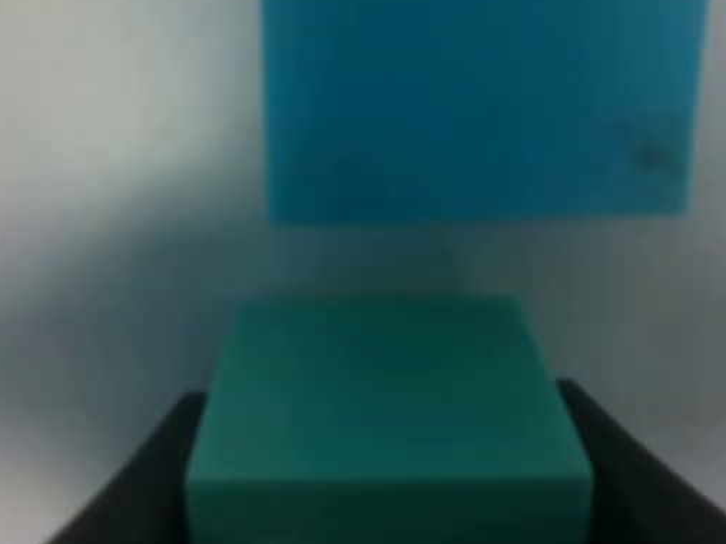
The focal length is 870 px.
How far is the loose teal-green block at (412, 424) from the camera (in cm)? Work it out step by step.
Real size: about 4.0 cm
Opposite edges: (201, 424), (573, 424)
Apparent size = 573 - 201 = 372 px
Distance from the camera = focal length * real size / apparent size = 870 * 4.0 / 372 = 9.4 cm
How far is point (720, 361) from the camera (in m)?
0.12
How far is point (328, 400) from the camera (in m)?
0.10
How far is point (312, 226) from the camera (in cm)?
12.2
